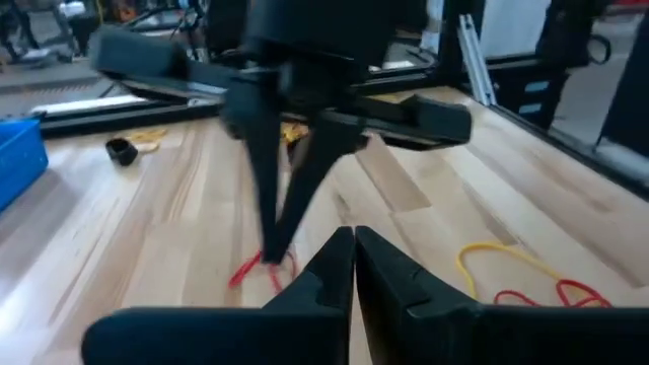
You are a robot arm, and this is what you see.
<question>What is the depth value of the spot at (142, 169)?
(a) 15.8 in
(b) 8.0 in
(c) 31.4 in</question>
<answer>a</answer>
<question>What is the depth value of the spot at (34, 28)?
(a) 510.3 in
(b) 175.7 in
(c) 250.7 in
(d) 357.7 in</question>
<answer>b</answer>
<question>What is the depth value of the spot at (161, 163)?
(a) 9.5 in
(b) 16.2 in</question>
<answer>b</answer>
